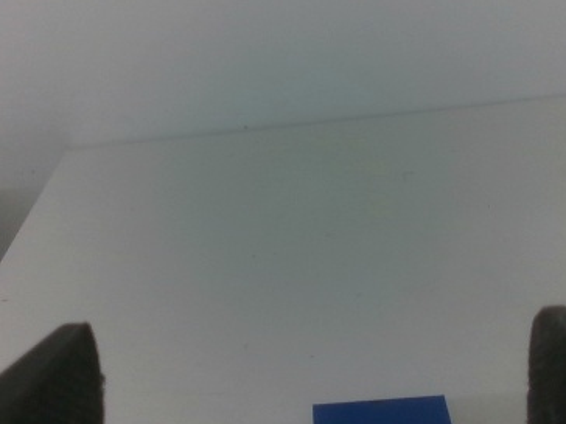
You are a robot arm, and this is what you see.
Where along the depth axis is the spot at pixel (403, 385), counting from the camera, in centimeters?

I'd estimate 34.9 cm.

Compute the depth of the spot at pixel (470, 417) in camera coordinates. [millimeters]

327 mm from the camera.

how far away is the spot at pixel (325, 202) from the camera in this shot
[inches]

Its depth is about 20.0 in.

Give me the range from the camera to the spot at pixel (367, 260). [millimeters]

Approximately 442 mm.

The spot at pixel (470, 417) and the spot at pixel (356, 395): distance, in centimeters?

Around 5.4 cm.

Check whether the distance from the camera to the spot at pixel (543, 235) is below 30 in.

Yes.

